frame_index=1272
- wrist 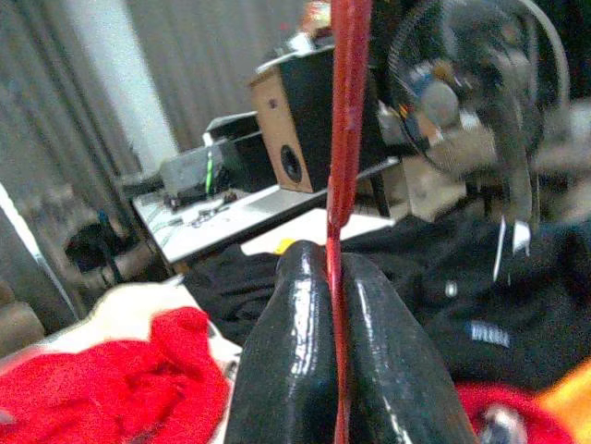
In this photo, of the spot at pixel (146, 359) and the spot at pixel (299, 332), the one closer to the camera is the spot at pixel (299, 332).
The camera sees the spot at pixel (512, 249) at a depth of 367 millimeters.
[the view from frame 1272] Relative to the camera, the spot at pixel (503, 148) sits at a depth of 874 millimeters.
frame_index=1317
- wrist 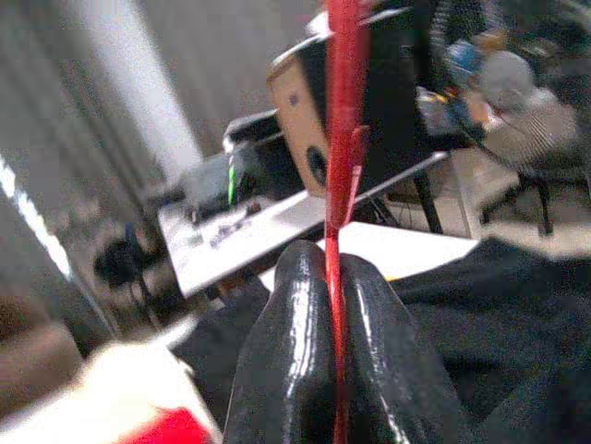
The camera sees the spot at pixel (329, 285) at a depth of 77 millimeters.
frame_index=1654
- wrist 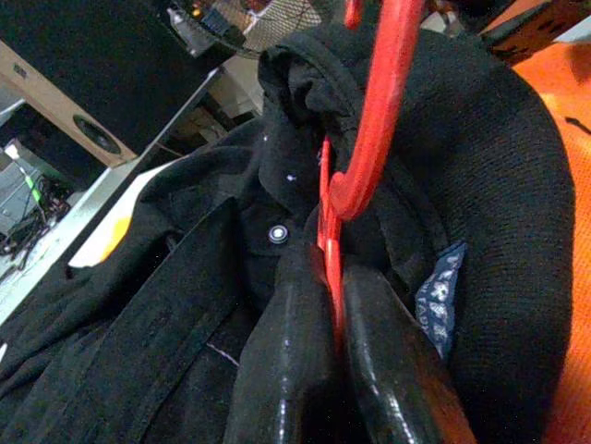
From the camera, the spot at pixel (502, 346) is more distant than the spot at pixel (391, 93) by 29 millimeters.
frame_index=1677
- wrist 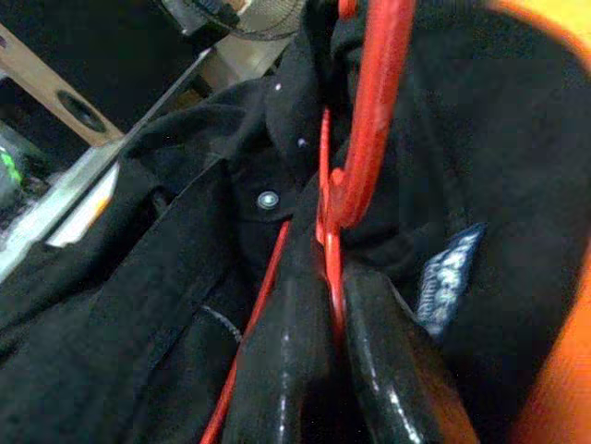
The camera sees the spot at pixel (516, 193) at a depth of 91 millimeters.
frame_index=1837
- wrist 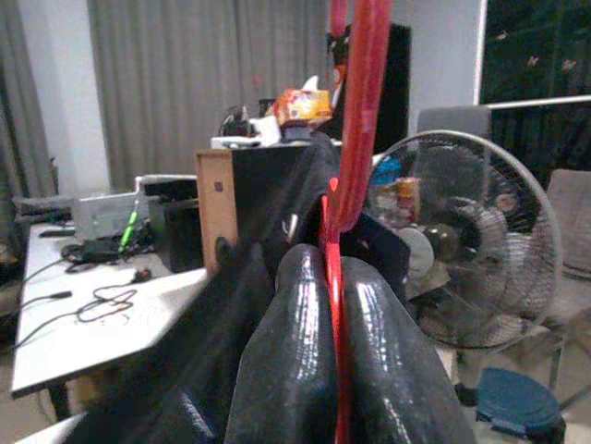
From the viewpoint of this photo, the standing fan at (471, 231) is 697 millimeters away.
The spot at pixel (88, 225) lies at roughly 1264 millimeters from the camera.
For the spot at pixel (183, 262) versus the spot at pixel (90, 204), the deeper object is the spot at pixel (90, 204).
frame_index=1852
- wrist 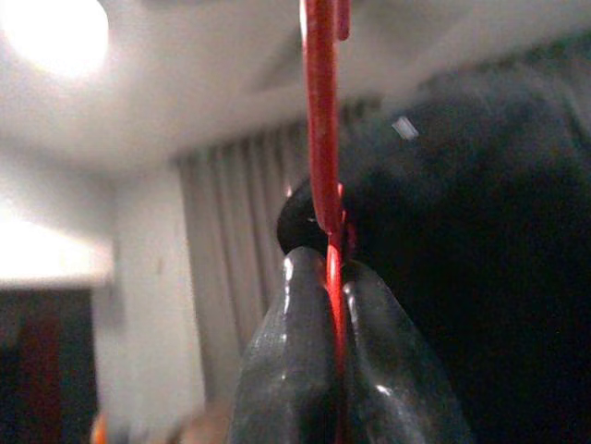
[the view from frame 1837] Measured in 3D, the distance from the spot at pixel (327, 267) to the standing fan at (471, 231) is 696 millimeters.
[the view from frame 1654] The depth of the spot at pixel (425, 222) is 105 millimeters.
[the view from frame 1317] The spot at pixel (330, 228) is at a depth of 87 millimeters.
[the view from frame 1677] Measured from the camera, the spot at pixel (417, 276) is 104 millimeters away.
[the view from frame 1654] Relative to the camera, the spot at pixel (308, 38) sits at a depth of 120 millimeters.
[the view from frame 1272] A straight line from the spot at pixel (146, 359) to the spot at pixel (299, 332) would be 333 millimeters long.
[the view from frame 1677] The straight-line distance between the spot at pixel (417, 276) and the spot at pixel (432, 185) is 25 millimeters.
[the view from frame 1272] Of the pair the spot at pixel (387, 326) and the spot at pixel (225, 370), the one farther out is the spot at pixel (225, 370).
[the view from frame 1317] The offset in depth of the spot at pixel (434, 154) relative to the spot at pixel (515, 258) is 647 millimeters.
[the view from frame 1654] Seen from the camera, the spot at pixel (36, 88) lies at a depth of 758 millimeters.
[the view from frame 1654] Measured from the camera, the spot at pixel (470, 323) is 86 millimeters away.
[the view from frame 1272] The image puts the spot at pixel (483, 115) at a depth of 869 millimeters.
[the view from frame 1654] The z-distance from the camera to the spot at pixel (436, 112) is 103 millimeters.
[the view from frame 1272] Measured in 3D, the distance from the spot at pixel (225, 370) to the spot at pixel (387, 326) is 281 millimeters.
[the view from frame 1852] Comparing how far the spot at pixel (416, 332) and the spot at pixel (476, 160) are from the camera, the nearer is the spot at pixel (416, 332).
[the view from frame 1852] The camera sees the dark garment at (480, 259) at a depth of 93 millimeters.
